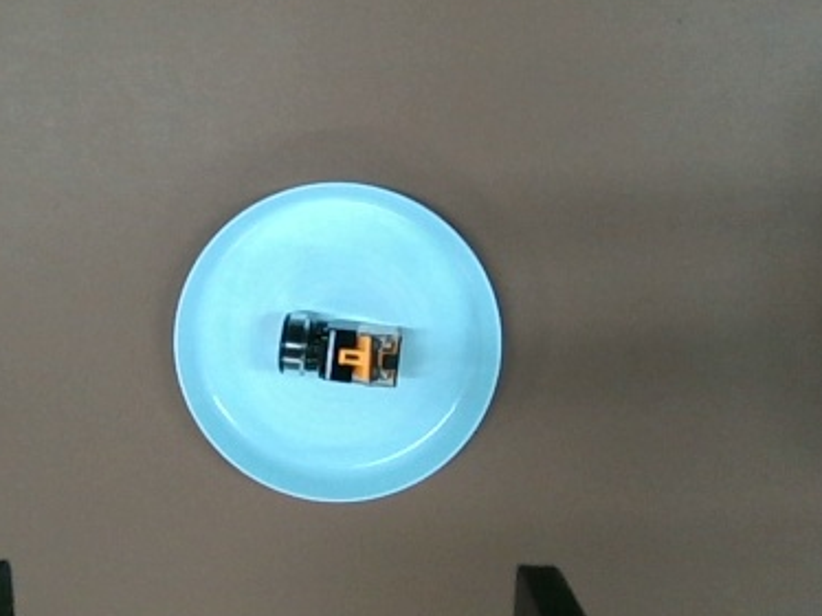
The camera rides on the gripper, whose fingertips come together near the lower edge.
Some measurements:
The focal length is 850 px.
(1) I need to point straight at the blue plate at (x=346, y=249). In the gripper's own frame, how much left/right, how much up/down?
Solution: Go 2.6cm right and 5.7cm up.
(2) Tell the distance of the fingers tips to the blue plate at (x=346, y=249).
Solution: Looks like 33.8cm.
